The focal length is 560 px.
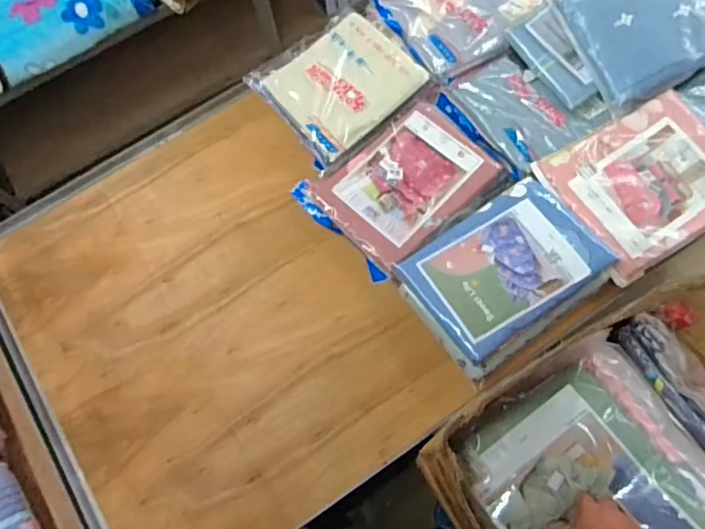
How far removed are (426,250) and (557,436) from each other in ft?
1.588

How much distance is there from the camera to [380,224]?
3.890 ft

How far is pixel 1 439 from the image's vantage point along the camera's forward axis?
1.062m

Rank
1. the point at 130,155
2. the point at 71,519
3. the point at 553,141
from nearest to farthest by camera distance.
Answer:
the point at 71,519
the point at 553,141
the point at 130,155

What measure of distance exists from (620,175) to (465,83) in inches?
15.90

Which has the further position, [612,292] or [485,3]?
[485,3]

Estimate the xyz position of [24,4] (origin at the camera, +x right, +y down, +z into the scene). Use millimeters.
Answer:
(-793, -629, 1383)

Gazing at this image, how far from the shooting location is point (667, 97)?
119.6cm

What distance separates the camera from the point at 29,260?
1245 millimetres

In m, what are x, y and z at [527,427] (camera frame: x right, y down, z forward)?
(0.249, 0.233, 0.783)

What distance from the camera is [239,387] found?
115.1cm

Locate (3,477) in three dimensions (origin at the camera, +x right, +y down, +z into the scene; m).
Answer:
(-0.629, 0.385, 1.009)

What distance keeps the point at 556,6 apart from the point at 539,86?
0.173 metres

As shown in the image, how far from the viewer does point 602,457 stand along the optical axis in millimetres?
752

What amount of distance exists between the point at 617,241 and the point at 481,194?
0.935ft

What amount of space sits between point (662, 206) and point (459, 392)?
1.849 feet

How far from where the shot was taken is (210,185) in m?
1.312

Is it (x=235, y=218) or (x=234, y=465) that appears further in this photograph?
(x=235, y=218)

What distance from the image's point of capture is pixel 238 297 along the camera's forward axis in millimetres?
1207

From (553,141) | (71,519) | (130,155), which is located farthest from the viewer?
(130,155)

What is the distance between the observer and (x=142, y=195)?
4.300ft

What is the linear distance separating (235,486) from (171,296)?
1.377ft

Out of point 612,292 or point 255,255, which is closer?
point 612,292
